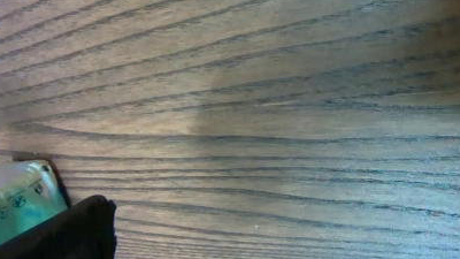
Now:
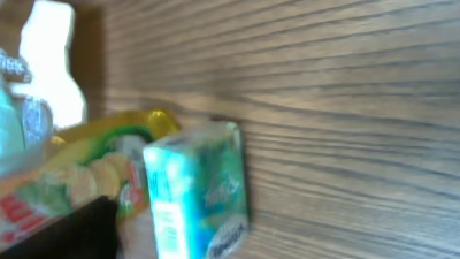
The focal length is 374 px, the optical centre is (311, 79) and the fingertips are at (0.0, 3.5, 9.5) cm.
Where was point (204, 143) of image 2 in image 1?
out of view
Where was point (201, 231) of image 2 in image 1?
out of view
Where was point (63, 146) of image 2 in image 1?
out of view
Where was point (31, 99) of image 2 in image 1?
out of view
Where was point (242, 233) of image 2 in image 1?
out of view
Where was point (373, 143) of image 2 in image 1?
[212, 169]
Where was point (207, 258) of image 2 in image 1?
out of view
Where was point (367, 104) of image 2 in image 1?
[193, 119]
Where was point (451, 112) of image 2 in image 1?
[297, 120]
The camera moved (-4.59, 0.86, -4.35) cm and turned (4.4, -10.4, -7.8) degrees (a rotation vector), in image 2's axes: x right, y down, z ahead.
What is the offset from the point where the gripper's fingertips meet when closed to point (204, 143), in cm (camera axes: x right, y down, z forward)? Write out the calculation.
In image 1: out of view, so can't triangulate
Estimated depth ≈ 19.5 cm
Right of the camera = (x − centre x) × depth / focal length = (204 − 311) × 19.5 / 374 = -5.6 cm
Down from the camera = (y − centre y) × depth / focal length = (143 − 79) × 19.5 / 374 = 3.3 cm
Offset = (right, down, depth) − fingertips = (-5.6, 3.3, 19.5) − (0.0, 3.5, 9.5) = (-5.6, -0.2, 10.0) cm
Is that point where the fingertips would close? no
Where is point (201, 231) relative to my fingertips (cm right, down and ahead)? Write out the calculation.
In image 1: out of view, so can't triangulate
Estimated depth ≈ 19.2 cm
Right of the camera = (x − centre x) × depth / focal length = (201 − 311) × 19.2 / 374 = -5.6 cm
Down from the camera = (y − centre y) × depth / focal length = (231 − 79) × 19.2 / 374 = 7.8 cm
Offset = (right, down, depth) − fingertips = (-5.6, 7.8, 19.2) − (0.0, 3.5, 9.5) = (-5.6, 4.3, 9.7) cm
Is that point where the fingertips would close? no
